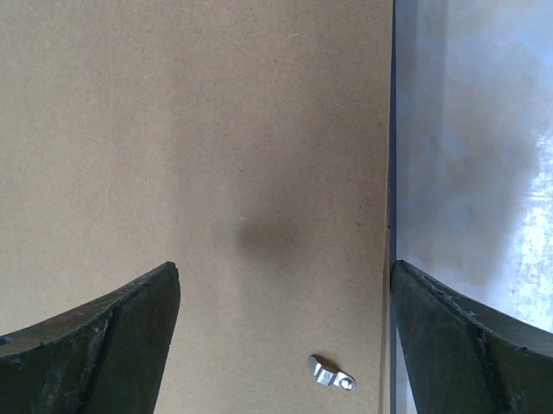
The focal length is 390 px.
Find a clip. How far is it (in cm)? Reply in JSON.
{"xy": [331, 372], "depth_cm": 17.0}
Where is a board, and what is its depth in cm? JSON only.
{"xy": [150, 133], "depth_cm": 18.9}
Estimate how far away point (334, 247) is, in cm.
16.2
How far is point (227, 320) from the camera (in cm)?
18.9
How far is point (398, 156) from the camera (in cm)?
15.4
